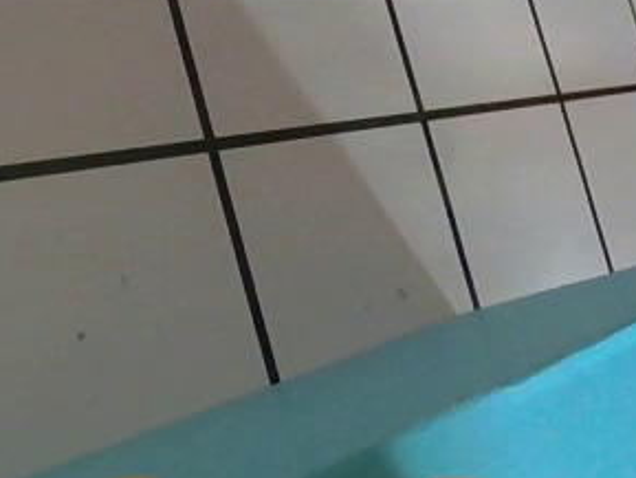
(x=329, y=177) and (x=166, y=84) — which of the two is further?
(x=329, y=177)

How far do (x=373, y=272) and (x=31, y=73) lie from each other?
12.7 centimetres

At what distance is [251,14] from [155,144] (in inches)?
2.44

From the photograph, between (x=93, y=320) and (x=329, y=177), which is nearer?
(x=93, y=320)

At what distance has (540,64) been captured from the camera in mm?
386

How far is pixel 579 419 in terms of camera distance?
0.123 m

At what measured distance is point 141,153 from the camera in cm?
23.6

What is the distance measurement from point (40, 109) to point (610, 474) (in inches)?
6.31

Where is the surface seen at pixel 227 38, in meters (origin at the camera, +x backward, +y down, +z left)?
(-0.266, -0.062, 0.028)

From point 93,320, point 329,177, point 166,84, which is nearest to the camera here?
point 93,320

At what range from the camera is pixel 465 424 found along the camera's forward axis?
0.107 metres

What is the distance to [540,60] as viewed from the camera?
1.268 ft

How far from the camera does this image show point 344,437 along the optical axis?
107 millimetres

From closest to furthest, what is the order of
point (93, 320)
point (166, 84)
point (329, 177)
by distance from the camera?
point (93, 320)
point (166, 84)
point (329, 177)

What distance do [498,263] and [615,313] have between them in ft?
0.590

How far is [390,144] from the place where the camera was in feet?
1.006

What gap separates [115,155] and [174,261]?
3.3 cm

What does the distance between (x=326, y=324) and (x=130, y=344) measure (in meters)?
0.069

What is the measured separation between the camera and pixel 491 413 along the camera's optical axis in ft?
0.362

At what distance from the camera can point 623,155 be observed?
1.378 ft

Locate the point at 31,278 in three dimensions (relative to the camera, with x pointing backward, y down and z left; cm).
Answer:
(-20.8, 1.0, 6.9)

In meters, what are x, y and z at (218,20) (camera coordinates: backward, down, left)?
(-0.264, -0.067, 0.031)
